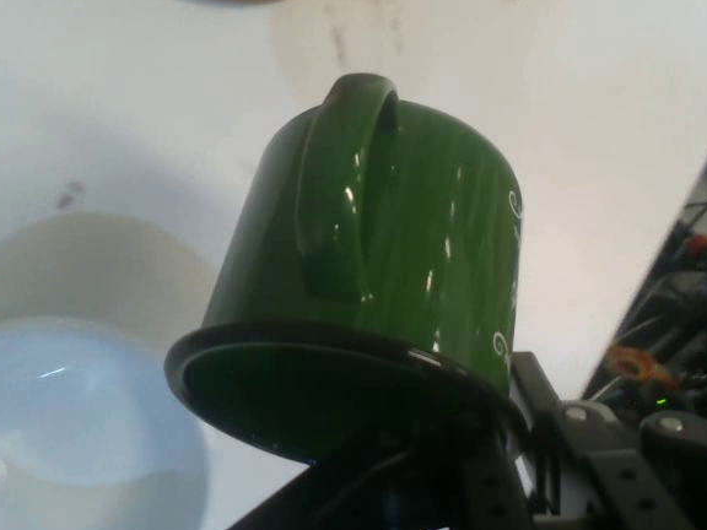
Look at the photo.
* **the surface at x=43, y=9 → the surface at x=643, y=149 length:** 33.9 cm.
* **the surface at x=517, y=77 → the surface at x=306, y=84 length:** 12.1 cm.
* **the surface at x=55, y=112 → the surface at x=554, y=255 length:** 28.3 cm.
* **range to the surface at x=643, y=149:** 44.3 cm.
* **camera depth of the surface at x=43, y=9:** 37.9 cm.
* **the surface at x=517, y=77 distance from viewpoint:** 42.6 cm.
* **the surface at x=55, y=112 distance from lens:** 38.2 cm.
